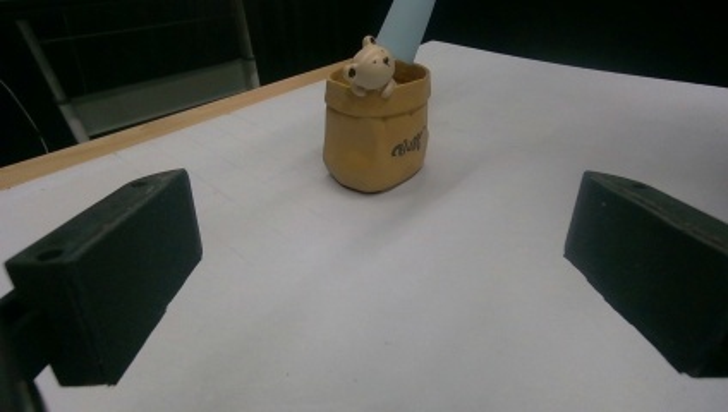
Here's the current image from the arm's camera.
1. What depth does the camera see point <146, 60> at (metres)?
About 1.508m.
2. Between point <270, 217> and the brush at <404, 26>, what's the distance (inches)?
About 6.4in.
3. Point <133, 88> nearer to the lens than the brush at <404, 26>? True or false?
False.
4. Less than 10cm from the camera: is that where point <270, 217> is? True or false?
False.
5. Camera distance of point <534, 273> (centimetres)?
About 21.3cm.
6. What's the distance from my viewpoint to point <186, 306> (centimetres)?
About 20.0cm.
